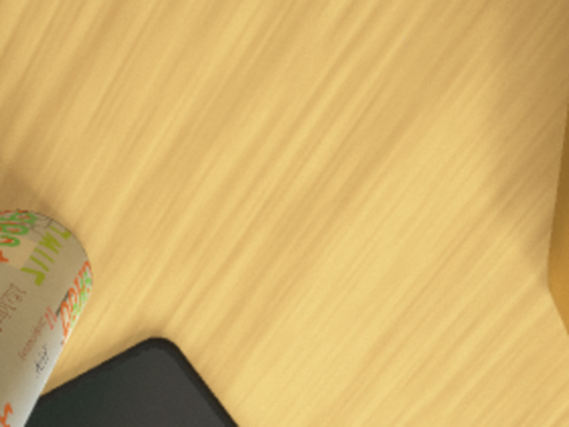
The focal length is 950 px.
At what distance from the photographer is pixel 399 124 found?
0.354m

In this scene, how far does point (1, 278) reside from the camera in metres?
0.319

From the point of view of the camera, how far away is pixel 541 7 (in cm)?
33.5

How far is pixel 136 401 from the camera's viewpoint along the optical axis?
15.59 inches

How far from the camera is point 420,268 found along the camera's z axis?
375 millimetres

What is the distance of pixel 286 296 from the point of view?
0.383 metres

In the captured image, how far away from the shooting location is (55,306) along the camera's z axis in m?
0.333
